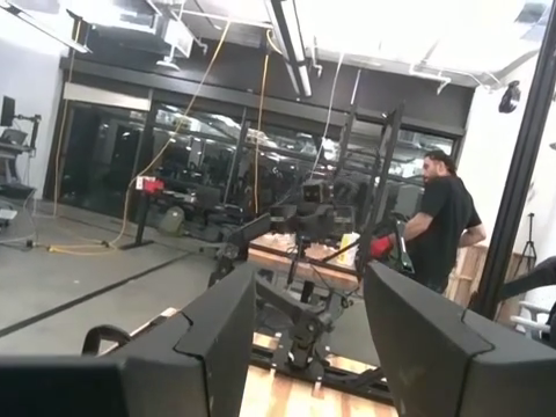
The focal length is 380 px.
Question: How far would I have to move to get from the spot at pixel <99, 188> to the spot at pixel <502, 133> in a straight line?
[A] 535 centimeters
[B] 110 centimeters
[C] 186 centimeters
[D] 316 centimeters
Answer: A

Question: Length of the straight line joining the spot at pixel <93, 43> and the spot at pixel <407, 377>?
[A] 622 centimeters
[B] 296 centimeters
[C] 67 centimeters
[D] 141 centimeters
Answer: A

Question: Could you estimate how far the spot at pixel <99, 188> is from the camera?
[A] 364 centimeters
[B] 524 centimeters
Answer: B

